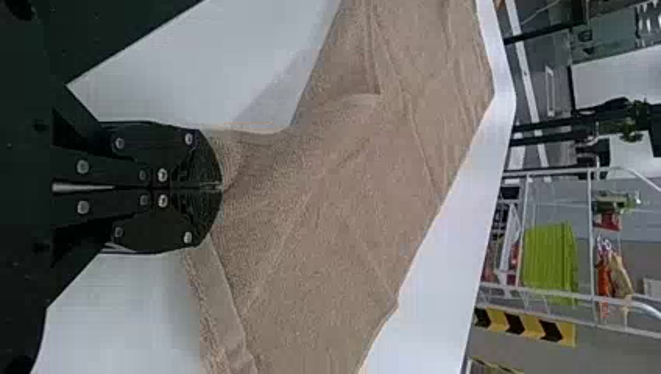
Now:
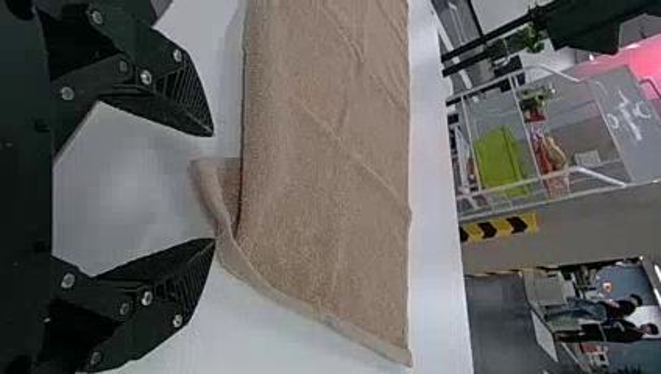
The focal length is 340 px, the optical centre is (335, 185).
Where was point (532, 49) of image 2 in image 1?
[627, 136]
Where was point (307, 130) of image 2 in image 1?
[267, 246]
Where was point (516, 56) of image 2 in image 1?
[606, 139]
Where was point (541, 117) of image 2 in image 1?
[614, 227]
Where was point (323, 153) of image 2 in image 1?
[281, 278]
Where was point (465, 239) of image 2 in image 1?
[486, 326]
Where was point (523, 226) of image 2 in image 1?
[557, 336]
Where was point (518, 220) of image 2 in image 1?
[553, 327]
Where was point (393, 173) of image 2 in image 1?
[388, 297]
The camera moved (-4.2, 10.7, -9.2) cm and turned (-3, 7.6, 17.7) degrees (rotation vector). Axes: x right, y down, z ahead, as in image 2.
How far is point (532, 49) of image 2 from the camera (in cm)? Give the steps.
Same point in image 1: (627, 136)
Lens distortion: small
With the camera's turn undone = (627, 136) rotated by (3, -7.6, -17.7) degrees = (532, 50)
Shift in y = 50 − 49 = 1 px, too small to triangulate
Depth by eye ≈ 909.5 cm
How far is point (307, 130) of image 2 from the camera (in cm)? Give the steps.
Same point in image 1: (267, 246)
Lens distortion: small
With the camera's turn undone = (267, 246) rotated by (3, -7.6, -17.7) degrees = (240, 255)
Shift in y = 255 − 130 = 125 px
Pixels from centre = 255 − 185 = 70 px
Depth = (focal length × move down − pixels from centre × move ahead) ÷ shift = (340 × 10.7 − 70 × (-9.2)) ÷ 125 = (3638 − (-644)) ÷ 125 = 4282 ÷ 125 = 34.3 cm
